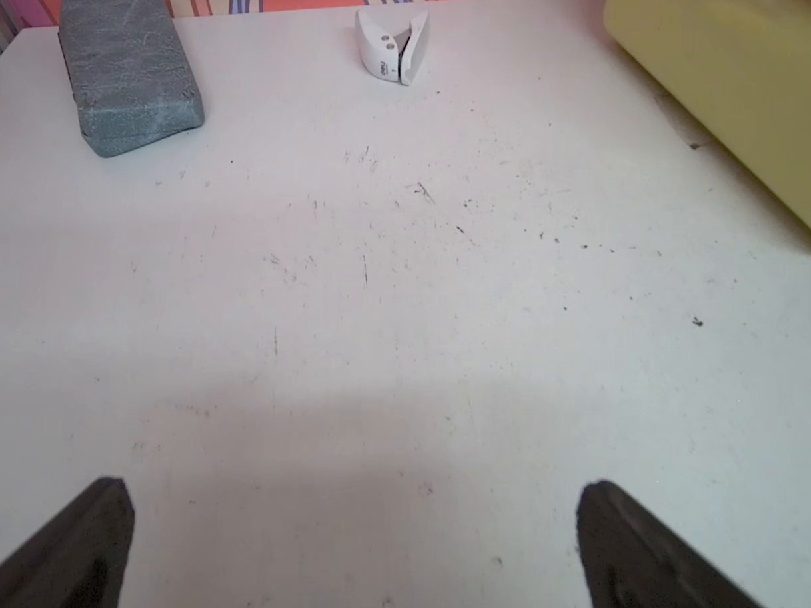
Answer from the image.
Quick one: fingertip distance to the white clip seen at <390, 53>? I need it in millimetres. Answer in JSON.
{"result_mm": 257}
